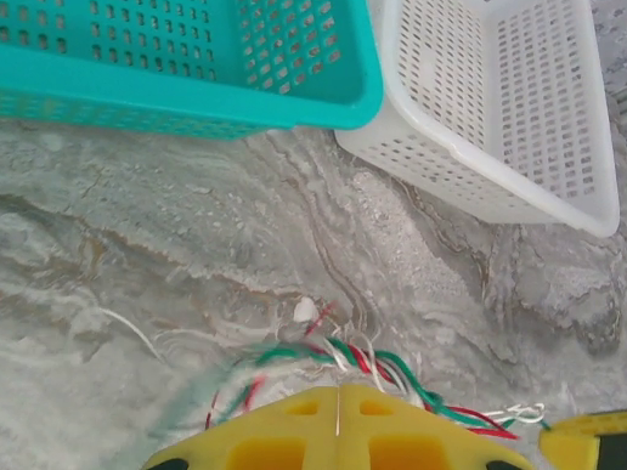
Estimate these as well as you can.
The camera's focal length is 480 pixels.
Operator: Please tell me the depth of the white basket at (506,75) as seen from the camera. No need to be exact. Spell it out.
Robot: fifty-one centimetres
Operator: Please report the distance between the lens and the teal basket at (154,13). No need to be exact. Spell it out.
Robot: thirty-one centimetres
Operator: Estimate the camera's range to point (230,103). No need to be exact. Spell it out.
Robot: twenty centimetres
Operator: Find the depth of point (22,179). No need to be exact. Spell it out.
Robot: twenty-four centimetres
